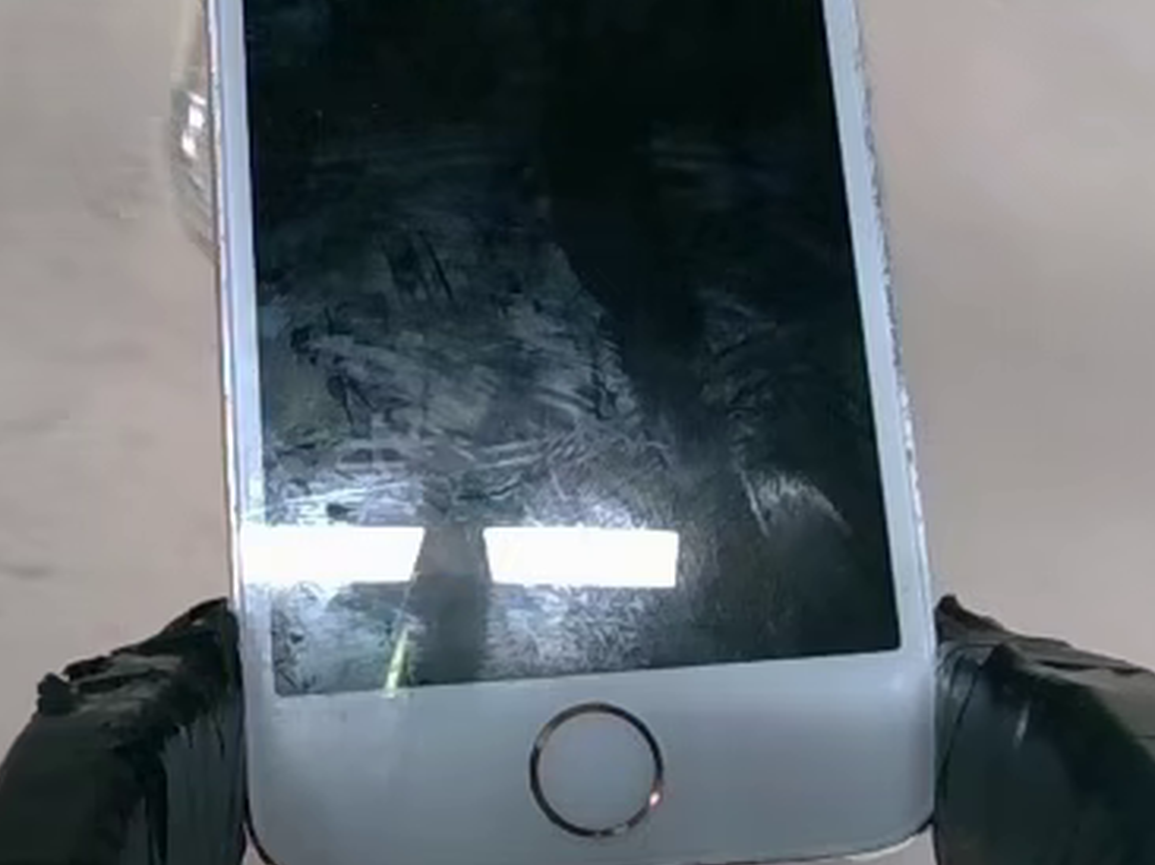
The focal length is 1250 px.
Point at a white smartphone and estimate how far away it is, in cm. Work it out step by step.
Location: (582, 579)
Endpoints: (227, 357), (892, 315)
Size in the image = sqrt((892 - 227)**2 + (357 - 315)**2) = 666 px
Real size ~ 5.1 cm
Distance = focal length * real size / size in the image = 1250 * 5.1 / 666 = 9.6 cm
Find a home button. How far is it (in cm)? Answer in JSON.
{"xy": [594, 759], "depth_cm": 8.9}
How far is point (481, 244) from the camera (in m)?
0.10
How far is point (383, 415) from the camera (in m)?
0.09
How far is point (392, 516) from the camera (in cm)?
9.2
